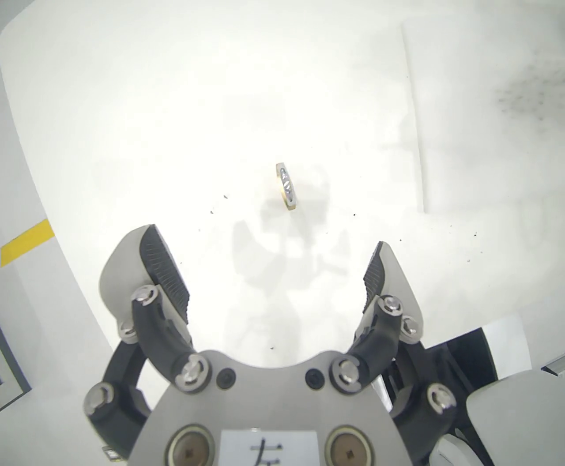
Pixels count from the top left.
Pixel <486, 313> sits 23.6 cm from the camera.
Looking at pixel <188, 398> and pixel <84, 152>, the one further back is pixel <84, 152>.
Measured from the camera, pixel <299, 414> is 5.6 cm away.
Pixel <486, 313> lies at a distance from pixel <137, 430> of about 34.7 cm.
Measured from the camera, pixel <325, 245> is 23.7 cm away.
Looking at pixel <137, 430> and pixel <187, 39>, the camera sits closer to pixel <137, 430>.
